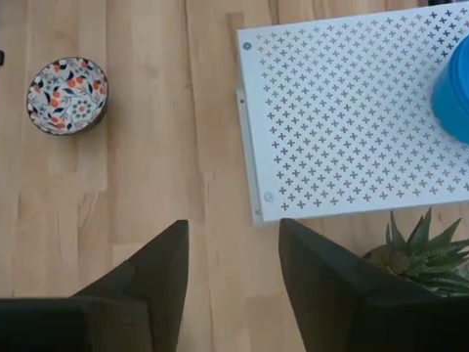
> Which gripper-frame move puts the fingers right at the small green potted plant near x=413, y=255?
right: 21.3 centimeters, down: 14.1 centimeters and forward: 19.1 centimeters
